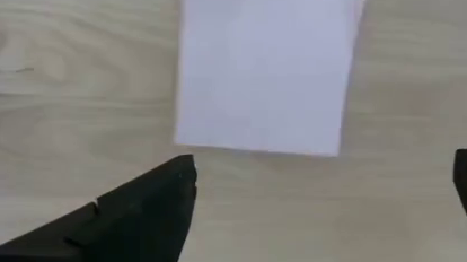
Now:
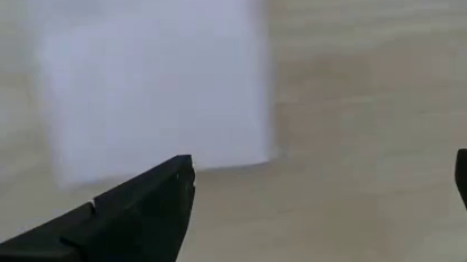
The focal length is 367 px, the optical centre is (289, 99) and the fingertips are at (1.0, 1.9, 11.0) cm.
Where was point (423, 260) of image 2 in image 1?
[434, 260]
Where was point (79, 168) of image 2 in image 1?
[188, 135]
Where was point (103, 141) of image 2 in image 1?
[211, 117]
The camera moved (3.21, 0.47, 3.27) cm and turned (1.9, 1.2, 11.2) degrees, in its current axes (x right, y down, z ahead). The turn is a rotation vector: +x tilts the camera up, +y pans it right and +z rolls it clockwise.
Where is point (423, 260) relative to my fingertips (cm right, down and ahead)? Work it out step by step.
Same point in image 1: (434, 260)
Lens distortion: small
With the camera's turn undone = (434, 260) rotated by (-1.9, -1.2, -11.2) degrees = (457, 242)
Parallax in x = 457 - 423 = 34 px
Pixels from centre = 457 - 289 = 168 px
Depth = (focal length * move right - pixels from centre * move ahead) / parallax = (367 * 3.21 - 168 * 3.27) / 34 = (1178.07 - 549.36) / 34 = 628.71 / 34 = 18.5 cm
Right of the camera = (x - centre x) * depth / focal length = (423 - 289) * 18.5 / 367 = 6.8 cm
Down from the camera = (y - centre y) * depth / focal length = (260 - 99) * 18.5 / 367 = 8.1 cm
From the fingertips = (right, down, depth) - fingertips = (6.8, 8.1, 18.5) - (1.0, 1.9, 11.0) = (5.8, 6.2, 7.5) cm
Between the fingers? no
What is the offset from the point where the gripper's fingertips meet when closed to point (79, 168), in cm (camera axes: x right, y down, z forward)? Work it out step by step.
Same point in image 1: (188, 135)
Lens distortion: small
With the camera's turn undone = (188, 135) rotated by (-1.9, -1.2, -11.2) degrees = (189, 167)
Parallax in x = 189 - 79 = 110 px
Pixels from centre = 189 - 289 = -100 px
Depth = (focal length * move right - pixels from centre * move ahead) / parallax = (367 * 3.21 - (-100) * 3.27) / 110 = (1178.07 - (-327)) / 110 = 1505.07 / 110 = 13.7 cm
Right of the camera = (x - centre x) * depth / focal length = (79 - 289) * 13.7 / 367 = -7.8 cm
Down from the camera = (y - centre y) * depth / focal length = (168 - 99) * 13.7 / 367 = 2.6 cm
From the fingertips = (right, down, depth) - fingertips = (-7.8, 2.6, 13.7) - (1.0, 1.9, 11.0) = (-8.8, 0.7, 2.7) cm
Between the fingers? no
